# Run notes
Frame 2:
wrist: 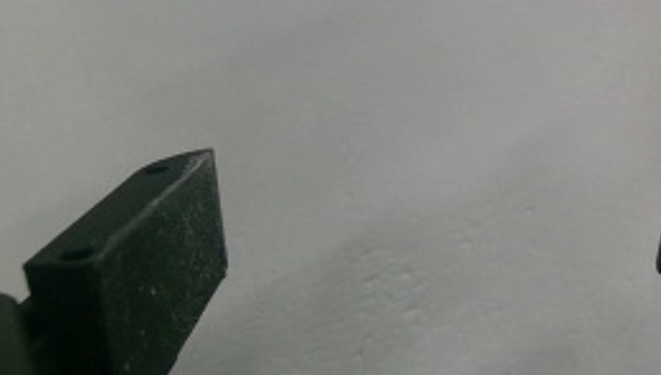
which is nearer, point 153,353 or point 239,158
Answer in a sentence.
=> In the depth comparison of point 153,353 and point 239,158, the closer one is point 153,353.
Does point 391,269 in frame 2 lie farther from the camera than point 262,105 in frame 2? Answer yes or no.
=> no
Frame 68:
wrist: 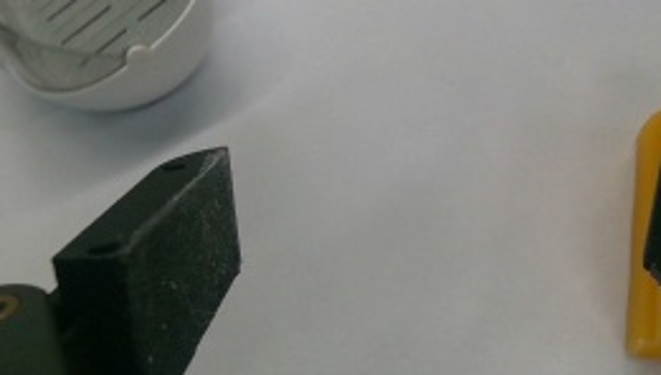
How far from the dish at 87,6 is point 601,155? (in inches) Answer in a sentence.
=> Going straight from point 601,155 to the dish at 87,6 covers 9.3 inches.
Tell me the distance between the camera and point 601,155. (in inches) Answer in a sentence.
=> Looking through the camera, point 601,155 is about 9.2 inches away.
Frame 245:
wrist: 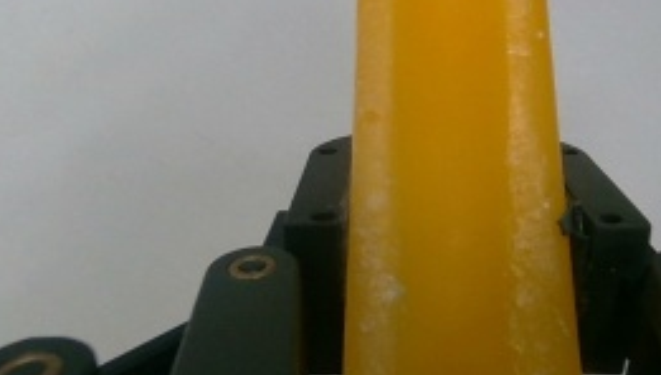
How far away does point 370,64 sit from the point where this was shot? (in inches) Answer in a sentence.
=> Point 370,64 is at a depth of 3.5 inches.
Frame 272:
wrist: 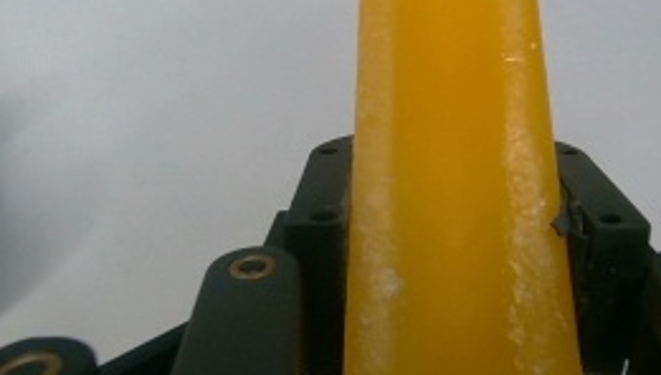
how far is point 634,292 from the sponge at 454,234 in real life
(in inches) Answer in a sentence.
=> The sponge at 454,234 and point 634,292 sit about 1.1 inches from each other.
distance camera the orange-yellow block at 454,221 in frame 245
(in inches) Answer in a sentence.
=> The distance between the lens and the orange-yellow block at 454,221 in frame 245 is 3.1 inches.
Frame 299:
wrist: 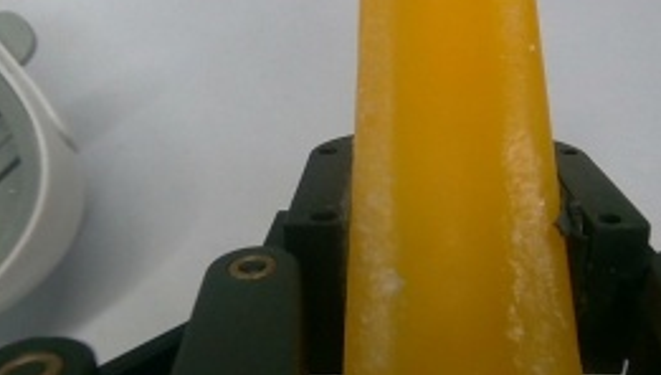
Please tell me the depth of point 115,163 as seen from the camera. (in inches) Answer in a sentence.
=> In this image, the depth of point 115,163 is roughly 8.6 inches.
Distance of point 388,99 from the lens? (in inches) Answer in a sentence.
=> Point 388,99 is at a depth of 3.5 inches.
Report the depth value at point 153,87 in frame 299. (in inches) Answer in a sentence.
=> The distance from the camera to point 153,87 in frame 299 is 9.0 inches.
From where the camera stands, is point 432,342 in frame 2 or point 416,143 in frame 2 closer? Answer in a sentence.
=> Of the two, point 432,342 in frame 2 and point 416,143 in frame 2, the one nearest the camera is point 432,342 in frame 2.
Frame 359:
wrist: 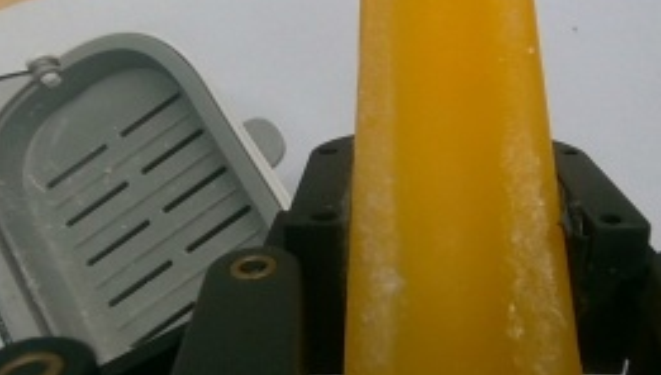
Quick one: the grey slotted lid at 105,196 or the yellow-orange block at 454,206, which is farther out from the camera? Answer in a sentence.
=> Measured from the camera, the farther of the yellow-orange block at 454,206 and the grey slotted lid at 105,196 is the grey slotted lid.
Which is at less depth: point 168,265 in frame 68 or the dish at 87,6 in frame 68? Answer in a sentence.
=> When point 168,265 in frame 68 and the dish at 87,6 in frame 68 are compared by distance to the camera, the closer is point 168,265 in frame 68.
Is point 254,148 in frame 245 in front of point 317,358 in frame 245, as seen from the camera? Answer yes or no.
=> no
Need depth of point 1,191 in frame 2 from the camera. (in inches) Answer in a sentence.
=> From where the picture was taken, point 1,191 in frame 2 is about 5.9 inches away.
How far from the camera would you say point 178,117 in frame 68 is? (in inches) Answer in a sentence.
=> Point 178,117 in frame 68 sits 10.3 inches from the camera.
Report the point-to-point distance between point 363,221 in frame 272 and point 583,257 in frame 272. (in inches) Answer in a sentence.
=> The distance from point 363,221 in frame 272 to point 583,257 in frame 272 is 1.3 inches.
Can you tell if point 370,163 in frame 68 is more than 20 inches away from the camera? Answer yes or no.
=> no
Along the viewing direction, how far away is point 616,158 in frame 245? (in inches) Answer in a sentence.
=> The depth of point 616,158 in frame 245 is 7.5 inches.
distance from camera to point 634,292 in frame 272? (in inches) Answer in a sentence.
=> The picture puts point 634,292 in frame 272 at a depth of 3.0 inches.
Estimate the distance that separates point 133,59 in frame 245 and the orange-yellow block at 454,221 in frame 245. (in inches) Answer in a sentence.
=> Measured point to point, point 133,59 in frame 245 and the orange-yellow block at 454,221 in frame 245 are 6.5 inches apart.
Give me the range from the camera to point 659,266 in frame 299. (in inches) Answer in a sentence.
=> From the lens, point 659,266 in frame 299 is about 2.8 inches away.
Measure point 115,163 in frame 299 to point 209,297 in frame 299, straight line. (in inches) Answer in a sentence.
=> Point 115,163 in frame 299 and point 209,297 in frame 299 are 6.4 inches apart.
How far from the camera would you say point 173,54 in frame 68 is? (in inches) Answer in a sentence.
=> Measured from the camera, point 173,54 in frame 68 is 8.9 inches away.
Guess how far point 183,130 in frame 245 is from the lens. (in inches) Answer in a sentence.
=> The distance between the lens and point 183,130 in frame 245 is 7.9 inches.
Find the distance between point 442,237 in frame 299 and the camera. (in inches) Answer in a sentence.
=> Seen from the camera, point 442,237 in frame 299 lies at a depth of 3.1 inches.
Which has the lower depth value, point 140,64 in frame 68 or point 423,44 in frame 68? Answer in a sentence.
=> Comparing point 140,64 in frame 68 with point 423,44 in frame 68, the nearer to the camera is point 140,64 in frame 68.
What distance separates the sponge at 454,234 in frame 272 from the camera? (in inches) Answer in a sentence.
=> The distance between the camera and the sponge at 454,234 in frame 272 comes out to 3.1 inches.
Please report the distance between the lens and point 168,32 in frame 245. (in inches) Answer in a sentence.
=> The distance between the camera and point 168,32 in frame 245 comes out to 8.4 inches.
